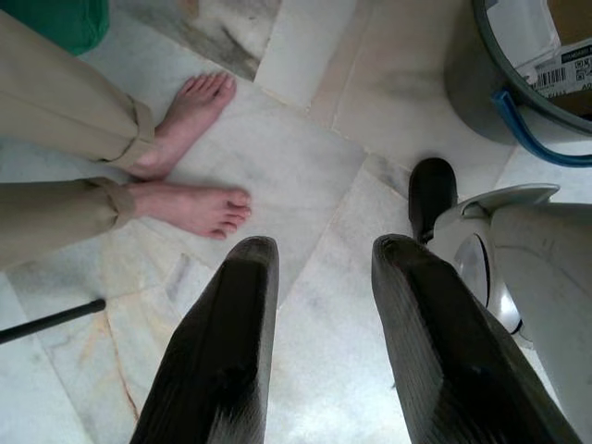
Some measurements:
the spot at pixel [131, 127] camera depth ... 49.7 cm.
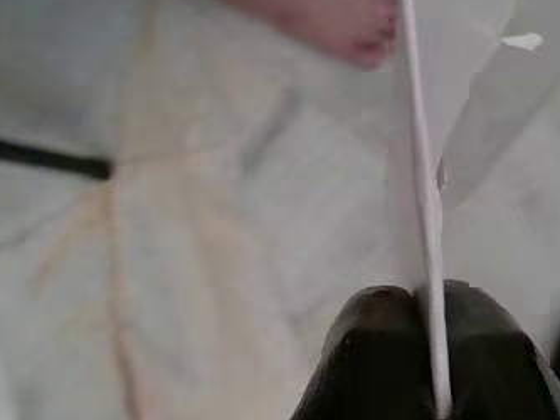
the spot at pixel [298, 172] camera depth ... 69.4 cm.
